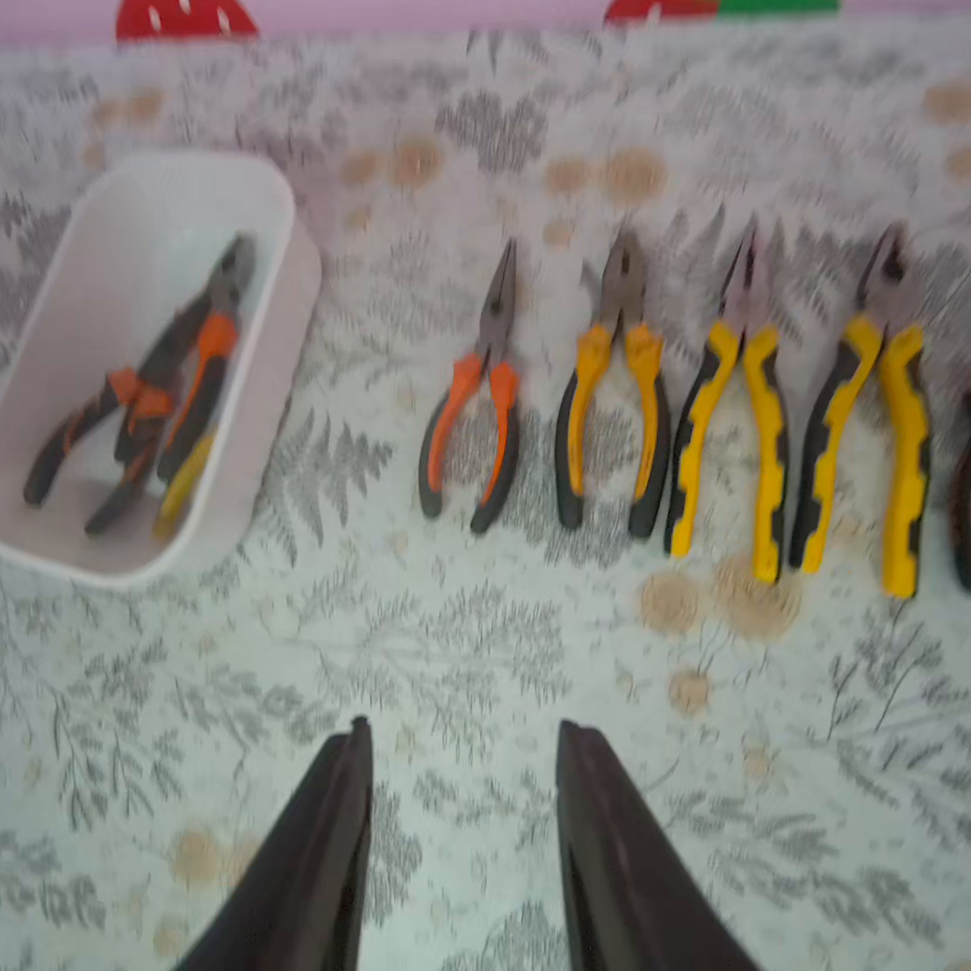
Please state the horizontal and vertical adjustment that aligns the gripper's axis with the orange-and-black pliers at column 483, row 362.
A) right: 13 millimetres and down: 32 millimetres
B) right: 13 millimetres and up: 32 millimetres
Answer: A) right: 13 millimetres and down: 32 millimetres
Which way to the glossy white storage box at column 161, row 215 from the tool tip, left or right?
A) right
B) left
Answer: B) left
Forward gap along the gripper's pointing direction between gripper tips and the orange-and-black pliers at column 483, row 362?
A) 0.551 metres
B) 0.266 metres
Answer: B) 0.266 metres
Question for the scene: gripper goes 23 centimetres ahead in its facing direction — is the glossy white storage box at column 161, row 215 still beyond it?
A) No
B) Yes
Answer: B) Yes
